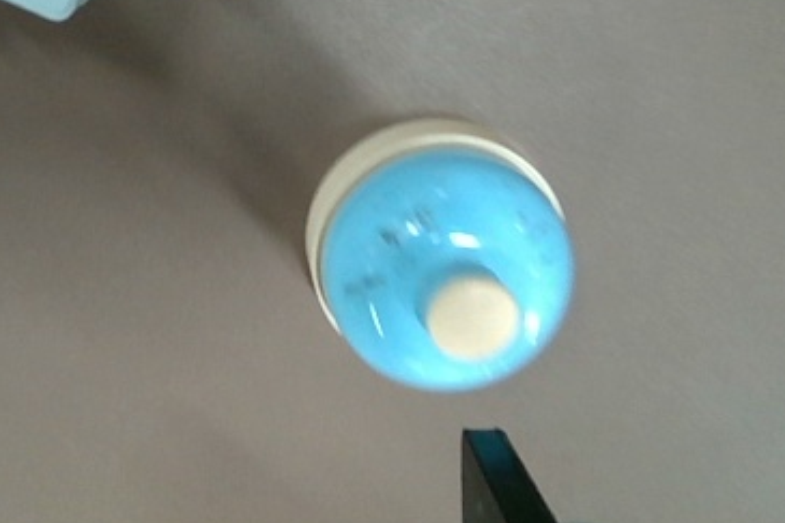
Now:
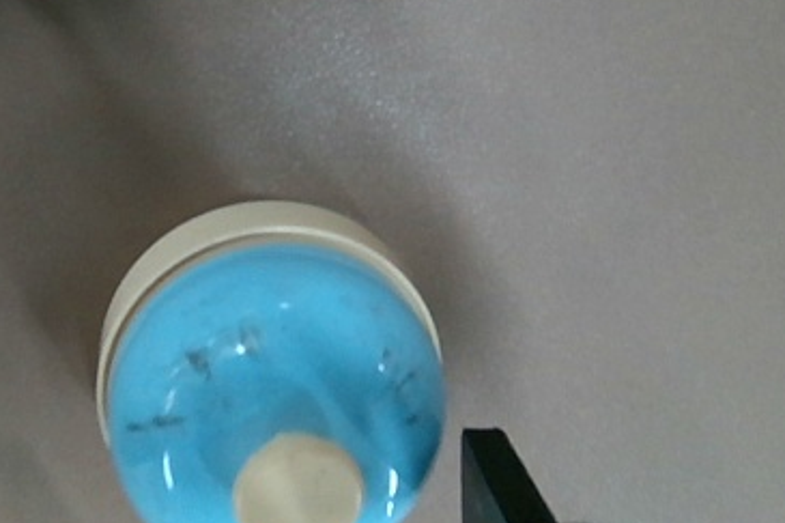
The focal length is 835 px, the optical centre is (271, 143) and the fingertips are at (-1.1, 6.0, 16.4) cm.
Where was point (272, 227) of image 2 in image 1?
[424, 139]
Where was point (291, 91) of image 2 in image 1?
[422, 36]
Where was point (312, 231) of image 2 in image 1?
[454, 138]
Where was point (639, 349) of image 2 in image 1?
[722, 194]
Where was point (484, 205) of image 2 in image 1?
[581, 99]
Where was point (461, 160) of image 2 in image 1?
[559, 68]
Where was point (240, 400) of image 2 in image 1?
[422, 259]
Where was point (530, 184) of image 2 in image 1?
[616, 79]
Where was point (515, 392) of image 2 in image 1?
[624, 240]
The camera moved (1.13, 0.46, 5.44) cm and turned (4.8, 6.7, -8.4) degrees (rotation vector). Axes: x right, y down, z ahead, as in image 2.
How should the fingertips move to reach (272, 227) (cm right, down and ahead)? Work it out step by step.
Match in image 1: (424, 139)
Lens distortion: small
Corrected for the turn = (424, 139) rotated by (-4.8, -6.7, 8.4) degrees = (319, 224)
Shift in x = 319 - 272 = 47 px
Pixels from centre = 319 - 271 = 48 px
Depth = (focal length · move right - pixels from centre · move ahead) / shift = (835 · 1.13 - 48 · 5.44) / 47 = (943.55 - 261.12) / 47 = 682.43 / 47 = 14.5 cm
Right of the camera = (x - centre x) · depth / focal length = (272 - 271) · 14.5 / 835 = 0.0 cm
Down from the camera = (y - centre y) · depth / focal length = (227 - 143) · 14.5 / 835 = 1.5 cm
Offset = (right, down, depth) - fingertips = (0.0, 1.5, 14.5) - (-1.1, 6.0, 16.4) = (1.1, -4.5, -1.9) cm
Between the fingers? no
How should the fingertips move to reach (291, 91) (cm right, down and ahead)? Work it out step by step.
Match in image 1: (422, 36)
Lens distortion: small
Corrected for the turn = (422, 36) rotated by (-4.8, -6.7, 8.4) degrees = (331, 123)
Shift in x = 331 - 291 = 40 px
Pixels from centre = 331 - 271 = 60 px
Depth = (focal length · move right - pixels from centre · move ahead) / shift = (835 · 1.13 - 60 · 5.44) / 40 = (943.55 - 326.4) / 40 = 617.15 / 40 = 15.4 cm
Right of the camera = (x - centre x) · depth / focal length = (291 - 271) · 15.4 / 835 = 0.4 cm
Down from the camera = (y - centre y) · depth / focal length = (91 - 143) · 15.4 / 835 = -1.0 cm
Offset = (right, down, depth) - fingertips = (0.4, -1.0, 15.4) - (-1.1, 6.0, 16.4) = (1.5, -7.0, -1.0) cm
Between the fingers? no
